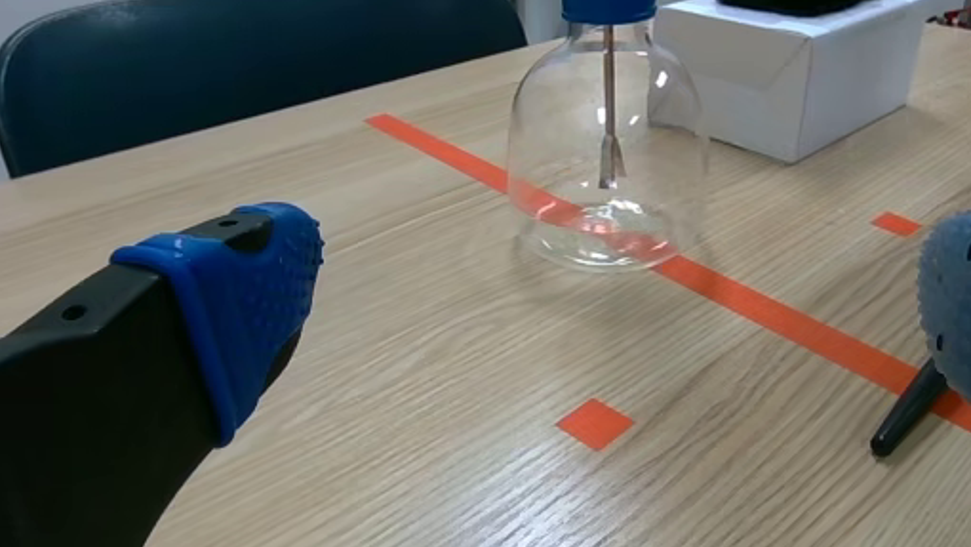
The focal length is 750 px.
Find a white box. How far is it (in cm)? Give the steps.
Position in the image: (789, 86)
Endpoints: (792, 17), (796, 160)
Size in pixels = sqrt((796 - 792)**2 + (160 - 17)**2) = 143 px
True size ~ 8.2 cm
Distance from the camera = focal length * true size / size in pixels = 750 * 8.2 / 143 = 43.0 cm
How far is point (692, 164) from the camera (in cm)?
33.0
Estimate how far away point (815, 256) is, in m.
0.355
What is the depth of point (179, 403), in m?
0.085
